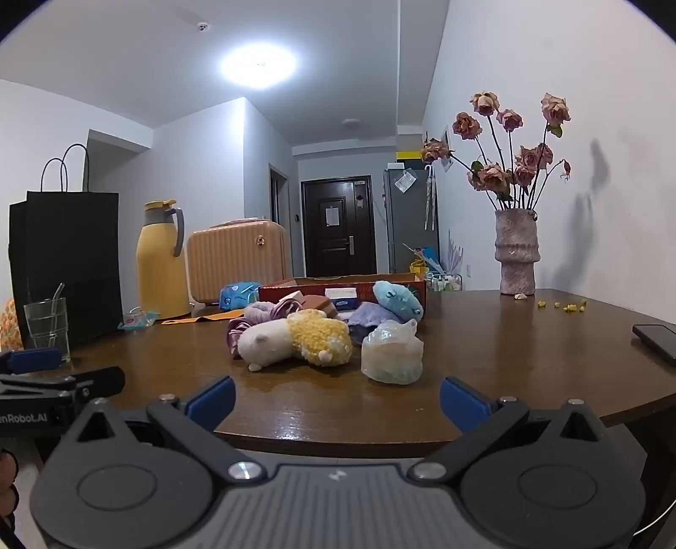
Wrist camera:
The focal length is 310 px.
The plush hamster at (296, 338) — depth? Around 0.364 m
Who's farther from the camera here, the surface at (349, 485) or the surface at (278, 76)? The surface at (278, 76)
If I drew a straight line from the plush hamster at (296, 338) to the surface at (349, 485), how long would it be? Around 0.318 m
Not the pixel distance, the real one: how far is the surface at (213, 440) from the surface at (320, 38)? Around 2.943 m
